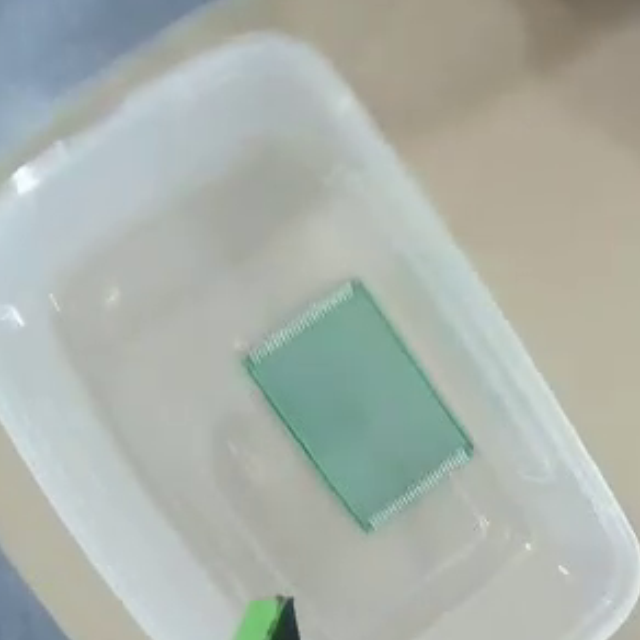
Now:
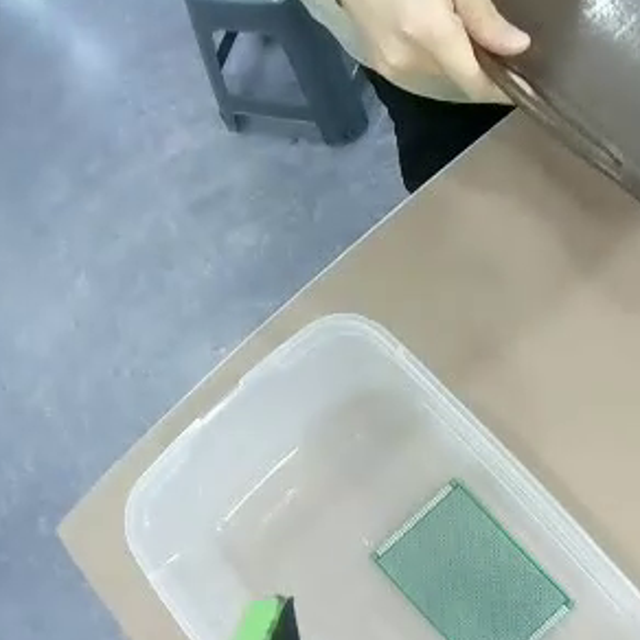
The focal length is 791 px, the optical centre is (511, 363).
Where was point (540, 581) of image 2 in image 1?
[439, 417]
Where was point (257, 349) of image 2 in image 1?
[138, 78]
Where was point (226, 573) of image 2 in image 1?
[56, 359]
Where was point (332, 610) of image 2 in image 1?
[183, 420]
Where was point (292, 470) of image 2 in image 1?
[157, 236]
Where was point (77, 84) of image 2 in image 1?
out of view
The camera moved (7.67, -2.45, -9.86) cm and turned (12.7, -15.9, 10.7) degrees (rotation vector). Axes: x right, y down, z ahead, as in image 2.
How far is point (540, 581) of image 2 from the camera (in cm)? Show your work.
In image 1: (439, 417)
Lens distortion: small
Without the rotation = (439, 417) rotated by (-12.7, 15.9, -10.7) degrees = (691, 593)
Shift in x = 691 - 540 = 151 px
Pixels from centre = 691 - 511 = 180 px
Depth = (focal length * move right - pixels from centre * move ahead) / shift = (791 * 7.67 - 180 * (-9.86)) / 151 = (6066.97 - (-1774.8)) / 151 = 7841.77 / 151 = 51.9 cm
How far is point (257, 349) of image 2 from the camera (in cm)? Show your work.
In image 1: (138, 78)
Lens distortion: too large to triangulate
Depth: about 55.9 cm
